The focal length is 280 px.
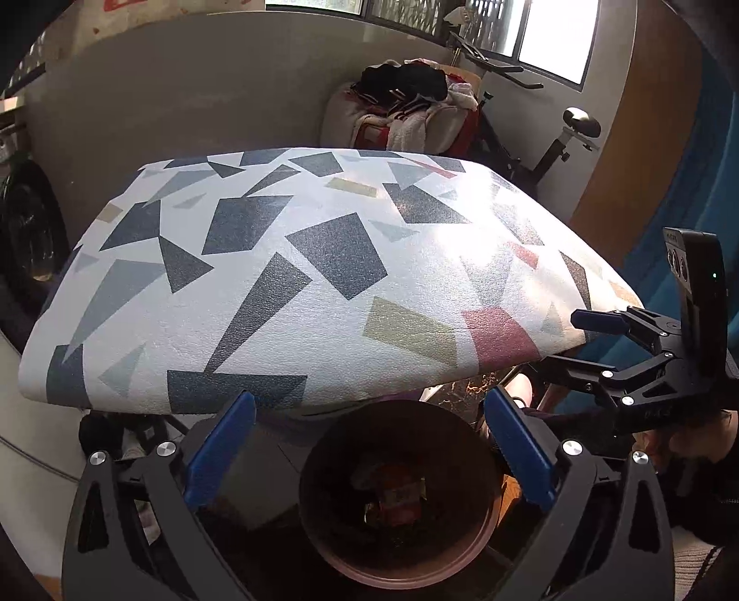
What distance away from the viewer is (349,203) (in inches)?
15.82

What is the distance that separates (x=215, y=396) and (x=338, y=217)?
27.1cm

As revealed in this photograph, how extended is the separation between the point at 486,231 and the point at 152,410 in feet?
1.55

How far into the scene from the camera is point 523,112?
1162 millimetres

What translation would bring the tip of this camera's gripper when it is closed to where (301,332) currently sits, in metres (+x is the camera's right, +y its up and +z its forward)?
(-0.056, 0.014, 0.106)

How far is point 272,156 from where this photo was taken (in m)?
0.52

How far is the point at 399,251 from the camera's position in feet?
1.09

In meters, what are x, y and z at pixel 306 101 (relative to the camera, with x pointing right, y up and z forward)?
(-0.284, 0.959, 1.046)

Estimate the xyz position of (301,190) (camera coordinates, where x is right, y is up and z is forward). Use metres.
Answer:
(-0.105, 0.185, 0.415)

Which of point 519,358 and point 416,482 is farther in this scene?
point 416,482

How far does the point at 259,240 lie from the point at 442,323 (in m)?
0.23

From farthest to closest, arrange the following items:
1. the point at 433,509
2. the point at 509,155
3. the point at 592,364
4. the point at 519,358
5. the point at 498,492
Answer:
the point at 509,155 > the point at 433,509 > the point at 498,492 > the point at 519,358 > the point at 592,364

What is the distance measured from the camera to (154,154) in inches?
30.31

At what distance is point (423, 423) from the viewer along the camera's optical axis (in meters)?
0.39

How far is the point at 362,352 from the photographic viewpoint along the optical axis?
0.758 feet

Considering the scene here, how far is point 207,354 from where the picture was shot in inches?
8.11

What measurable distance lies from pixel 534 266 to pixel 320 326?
31.5cm

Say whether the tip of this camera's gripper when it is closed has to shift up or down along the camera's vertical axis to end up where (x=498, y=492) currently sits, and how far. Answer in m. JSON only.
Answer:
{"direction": "down", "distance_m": 0.209}

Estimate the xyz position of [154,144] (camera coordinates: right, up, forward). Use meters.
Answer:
(-0.838, 0.642, 0.739)

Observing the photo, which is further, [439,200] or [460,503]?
[439,200]

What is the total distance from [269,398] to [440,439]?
295 mm

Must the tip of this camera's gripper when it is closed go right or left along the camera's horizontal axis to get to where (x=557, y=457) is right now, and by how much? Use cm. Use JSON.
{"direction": "right", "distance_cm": 5.9}

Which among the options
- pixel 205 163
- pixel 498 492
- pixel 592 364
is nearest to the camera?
pixel 592 364

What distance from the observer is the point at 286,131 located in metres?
1.11

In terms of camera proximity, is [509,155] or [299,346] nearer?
[299,346]

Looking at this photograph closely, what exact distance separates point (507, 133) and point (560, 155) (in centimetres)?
44.6

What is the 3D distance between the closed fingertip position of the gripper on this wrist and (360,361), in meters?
0.10
